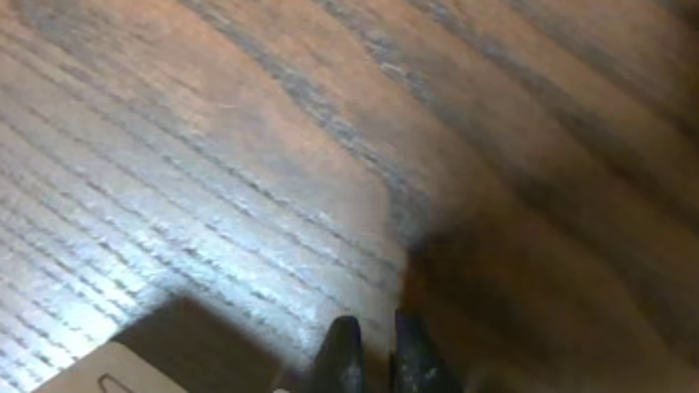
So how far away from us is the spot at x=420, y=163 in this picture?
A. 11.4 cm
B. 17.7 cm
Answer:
A
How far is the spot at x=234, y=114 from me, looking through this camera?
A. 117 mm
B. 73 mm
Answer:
A
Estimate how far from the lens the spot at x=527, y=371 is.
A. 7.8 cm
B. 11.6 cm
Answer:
B
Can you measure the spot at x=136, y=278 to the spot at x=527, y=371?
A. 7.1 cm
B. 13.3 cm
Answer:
A
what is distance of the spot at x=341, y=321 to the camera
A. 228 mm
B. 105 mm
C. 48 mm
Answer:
B
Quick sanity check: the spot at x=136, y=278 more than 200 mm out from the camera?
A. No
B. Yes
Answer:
A
